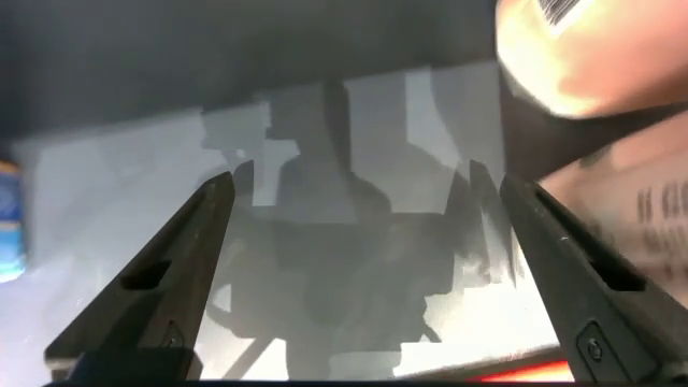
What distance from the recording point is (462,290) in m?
0.158

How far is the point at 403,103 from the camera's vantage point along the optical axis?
0.172 meters

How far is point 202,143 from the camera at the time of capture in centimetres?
16.9

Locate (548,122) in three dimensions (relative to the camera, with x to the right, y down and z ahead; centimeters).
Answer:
(9.8, -3.7, 17.1)

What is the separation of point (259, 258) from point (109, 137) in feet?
0.311

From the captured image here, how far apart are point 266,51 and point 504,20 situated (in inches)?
4.57

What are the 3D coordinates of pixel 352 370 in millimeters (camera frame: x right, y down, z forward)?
(3, 73, 151)

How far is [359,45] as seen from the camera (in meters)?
0.177

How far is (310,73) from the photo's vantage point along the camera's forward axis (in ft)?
0.573

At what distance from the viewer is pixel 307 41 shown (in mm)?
177

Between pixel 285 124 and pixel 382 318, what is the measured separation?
10.1cm

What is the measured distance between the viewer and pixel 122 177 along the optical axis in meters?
0.166

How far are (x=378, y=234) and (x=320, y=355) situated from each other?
2.29 inches

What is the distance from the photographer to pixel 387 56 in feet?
0.578

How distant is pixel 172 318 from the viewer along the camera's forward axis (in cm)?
8.0

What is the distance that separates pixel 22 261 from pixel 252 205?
101 mm

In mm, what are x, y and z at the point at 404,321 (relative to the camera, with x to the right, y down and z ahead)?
(26, 54, 155)

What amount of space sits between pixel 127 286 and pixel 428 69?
15.6 cm
